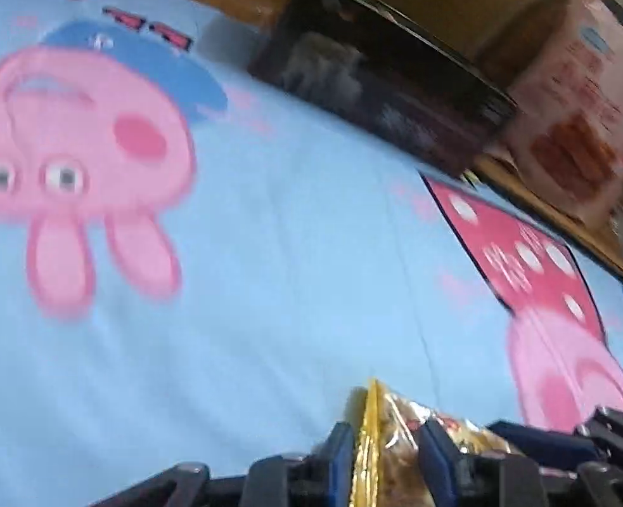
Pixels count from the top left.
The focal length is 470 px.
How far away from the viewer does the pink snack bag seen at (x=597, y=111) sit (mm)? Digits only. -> 417
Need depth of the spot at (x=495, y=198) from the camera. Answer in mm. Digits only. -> 400
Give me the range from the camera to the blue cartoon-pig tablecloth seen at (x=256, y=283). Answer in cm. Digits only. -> 18.4
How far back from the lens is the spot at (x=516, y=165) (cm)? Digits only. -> 47.1
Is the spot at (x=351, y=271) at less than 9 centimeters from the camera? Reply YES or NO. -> NO
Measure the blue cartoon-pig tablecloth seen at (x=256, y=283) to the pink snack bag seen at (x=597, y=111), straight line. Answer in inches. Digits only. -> 16.8
